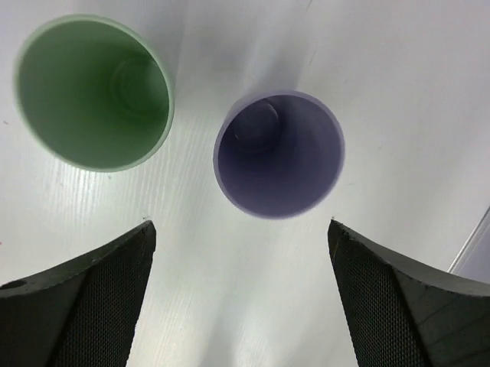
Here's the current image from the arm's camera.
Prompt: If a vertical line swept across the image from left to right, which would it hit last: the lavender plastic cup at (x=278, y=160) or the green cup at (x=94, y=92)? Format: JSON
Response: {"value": "the lavender plastic cup"}

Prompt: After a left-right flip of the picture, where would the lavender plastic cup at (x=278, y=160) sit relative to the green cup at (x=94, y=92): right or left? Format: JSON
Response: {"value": "left"}

